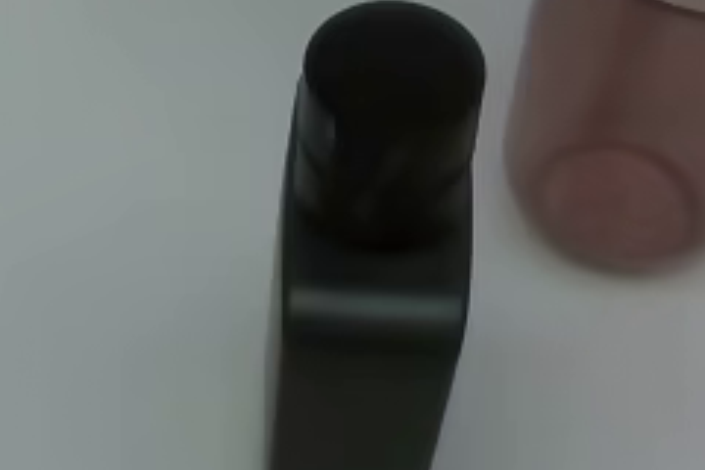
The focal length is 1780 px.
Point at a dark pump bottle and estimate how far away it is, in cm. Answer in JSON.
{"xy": [374, 198], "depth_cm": 30.5}
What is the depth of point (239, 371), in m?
0.417
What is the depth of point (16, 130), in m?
0.459
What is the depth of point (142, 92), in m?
0.468
